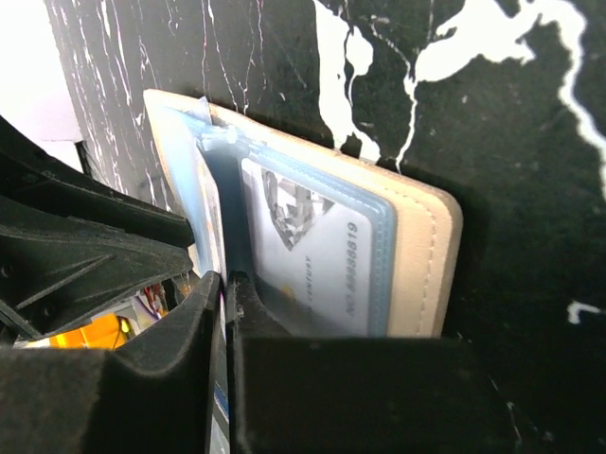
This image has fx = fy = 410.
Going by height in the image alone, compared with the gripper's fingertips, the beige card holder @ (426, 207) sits higher.
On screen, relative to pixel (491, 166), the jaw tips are lower.
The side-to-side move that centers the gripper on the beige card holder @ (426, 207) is 41 millimeters to the right.
